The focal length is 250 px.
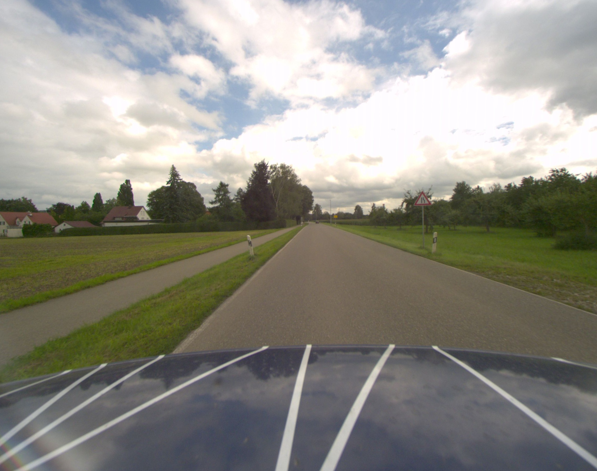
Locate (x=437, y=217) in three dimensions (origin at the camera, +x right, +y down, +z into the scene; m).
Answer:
(19.52, -2.53, 33.35)

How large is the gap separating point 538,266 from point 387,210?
4926 centimetres

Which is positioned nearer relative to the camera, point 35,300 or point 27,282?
point 35,300

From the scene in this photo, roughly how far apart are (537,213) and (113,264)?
4042cm

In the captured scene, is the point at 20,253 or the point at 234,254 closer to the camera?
the point at 234,254

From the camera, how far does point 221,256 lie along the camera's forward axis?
1535 cm

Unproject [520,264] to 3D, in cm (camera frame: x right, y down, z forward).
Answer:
(824, 108, 878)

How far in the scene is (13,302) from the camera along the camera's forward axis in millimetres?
8140

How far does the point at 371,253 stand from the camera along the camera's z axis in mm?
11875

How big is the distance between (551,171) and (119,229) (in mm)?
109239

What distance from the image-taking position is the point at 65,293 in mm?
7957

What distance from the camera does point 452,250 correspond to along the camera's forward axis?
13515mm

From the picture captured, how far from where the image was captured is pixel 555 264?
921 centimetres

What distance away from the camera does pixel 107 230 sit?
265 ft

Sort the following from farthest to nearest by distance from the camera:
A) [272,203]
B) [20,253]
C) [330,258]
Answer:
[272,203]
[20,253]
[330,258]

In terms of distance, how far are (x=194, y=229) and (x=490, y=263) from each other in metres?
76.1

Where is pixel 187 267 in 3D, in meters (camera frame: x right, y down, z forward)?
(-5.27, 1.48, 12.08)

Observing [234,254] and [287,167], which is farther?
[287,167]

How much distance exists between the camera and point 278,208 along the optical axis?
243 ft

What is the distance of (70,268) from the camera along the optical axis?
15287 millimetres

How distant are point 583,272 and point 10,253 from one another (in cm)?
4402

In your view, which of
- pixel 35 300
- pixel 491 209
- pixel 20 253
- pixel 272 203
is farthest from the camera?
pixel 272 203

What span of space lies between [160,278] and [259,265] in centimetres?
420
